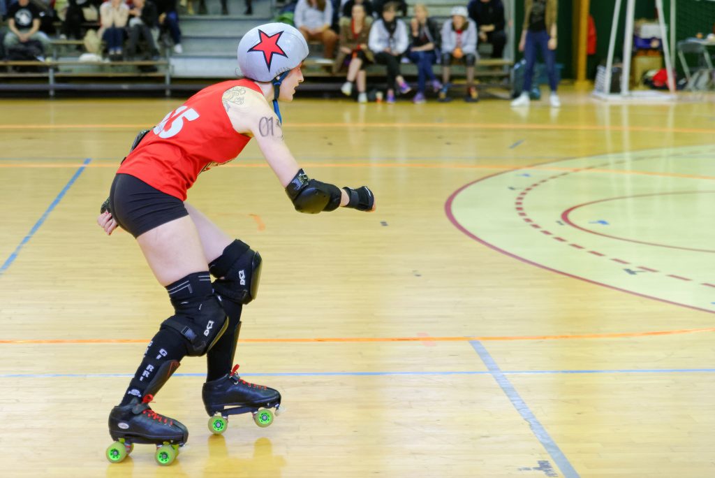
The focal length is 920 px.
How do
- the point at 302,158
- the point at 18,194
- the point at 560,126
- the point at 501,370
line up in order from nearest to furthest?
the point at 501,370
the point at 18,194
the point at 302,158
the point at 560,126

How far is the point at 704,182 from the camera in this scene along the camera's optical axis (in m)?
8.12

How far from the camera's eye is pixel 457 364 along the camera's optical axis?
12.8 ft

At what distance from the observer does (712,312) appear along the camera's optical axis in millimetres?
4582

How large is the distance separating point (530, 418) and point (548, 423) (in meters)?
0.08

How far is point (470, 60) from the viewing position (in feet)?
47.0

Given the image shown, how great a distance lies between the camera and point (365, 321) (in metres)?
4.48

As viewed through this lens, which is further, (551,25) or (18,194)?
(551,25)

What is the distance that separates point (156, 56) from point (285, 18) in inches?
86.4

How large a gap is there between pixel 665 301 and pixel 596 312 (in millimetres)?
446

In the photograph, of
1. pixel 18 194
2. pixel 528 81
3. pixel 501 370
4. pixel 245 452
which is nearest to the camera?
pixel 245 452

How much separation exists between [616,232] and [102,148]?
5.75m

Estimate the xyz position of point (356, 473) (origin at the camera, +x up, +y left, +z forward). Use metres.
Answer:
(-0.74, 0.00, 2.90)

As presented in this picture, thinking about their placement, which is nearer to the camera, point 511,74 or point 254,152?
point 254,152

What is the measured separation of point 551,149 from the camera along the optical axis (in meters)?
9.87

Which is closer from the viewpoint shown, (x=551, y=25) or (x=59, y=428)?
(x=59, y=428)

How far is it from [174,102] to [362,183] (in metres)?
7.00

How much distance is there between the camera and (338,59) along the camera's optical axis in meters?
14.3

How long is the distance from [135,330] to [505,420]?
1.89 m

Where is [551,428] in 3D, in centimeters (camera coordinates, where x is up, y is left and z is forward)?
(-66, -68, 323)

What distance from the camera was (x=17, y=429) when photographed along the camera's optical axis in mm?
3209

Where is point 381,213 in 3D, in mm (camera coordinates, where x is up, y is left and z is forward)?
(192, -181, 6953)

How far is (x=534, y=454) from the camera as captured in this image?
3.03 m
